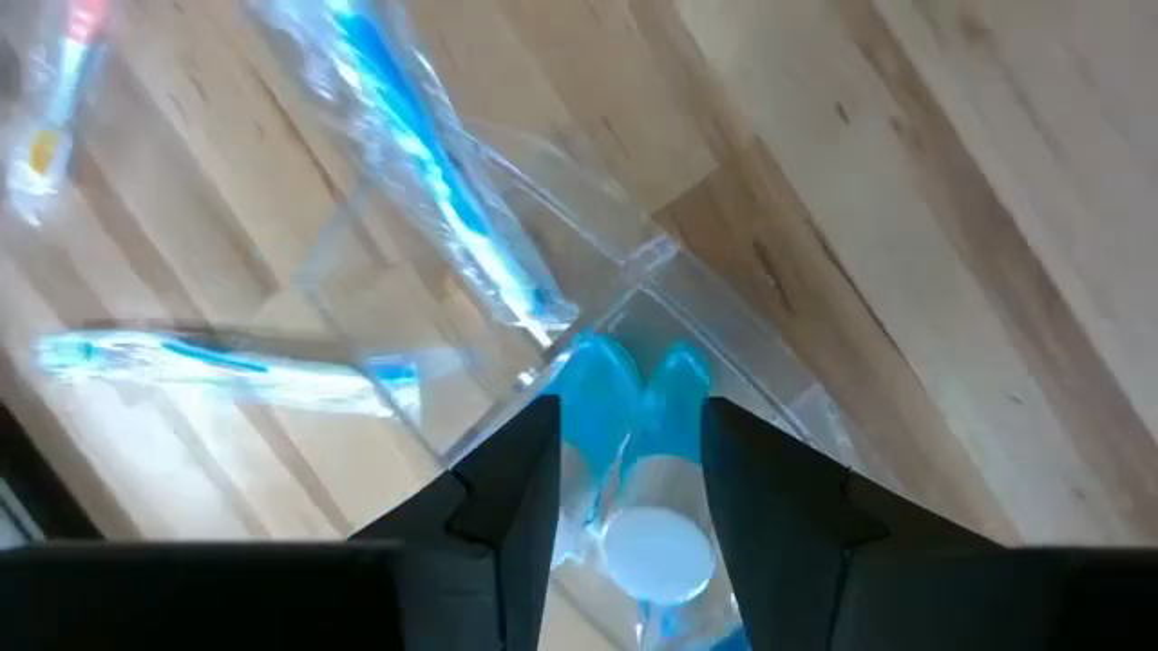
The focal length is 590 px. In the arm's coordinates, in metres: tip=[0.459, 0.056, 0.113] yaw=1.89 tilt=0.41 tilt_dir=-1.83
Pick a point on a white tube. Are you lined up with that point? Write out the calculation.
White tube: pixel (652, 543)
Spot straight below the gripper: (705, 359)
Error right in the picture ≈ 0.004 m
Error up in the picture ≈ -0.020 m
Picture right, in the arm's axes = (cos(yaw), sin(yaw)) = (cos(1.89), sin(1.89)) = (-0.314, 0.949)
Picture up, in the arm's axes = (-sin(yaw), cos(yaw)) = (-0.949, -0.314)
Move = error right × picture right + error up × picture up = 0.004 × (-0.314, 0.949) + (-0.020) × (-0.949, -0.314) = (0.018, 0.010) m
New position = tip + move = (0.459, 0.056) + (0.018, 0.010) = (0.477, 0.066) m
Length of the move = √(0.018² + 0.010²) = 0.021 m
Lined up (within 0.02 m)? 0.021 ≥ 0.02, so no
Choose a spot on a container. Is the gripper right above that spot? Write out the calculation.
Container: pixel (597, 344)
Spot straight below the gripper: (705, 359)
Error right in the picture ≈ -0.035 m
Error up in the picture ≈ 0.003 m
Picture right, in the arm's axes = (cos(yaw), sin(yaw)) = (cos(1.89), sin(1.89)) = (-0.314, 0.949)
Picture up, in the arm's axes = (-sin(yaw), cos(yaw)) = (-0.949, -0.314)
Move = error right × picture right + error up × picture up = -0.035 × (-0.314, 0.949) + 0.003 × (-0.949, -0.314) = (0.008, -0.034) m
New position = tip + move = (0.459, 0.056) + (0.008, -0.034) = (0.467, 0.022) m
Length of the move = √(0.008² + (-0.034)²) = 0.035 m
Lined up (within 0.02 m)? 0.035 ≥ 0.02, so no
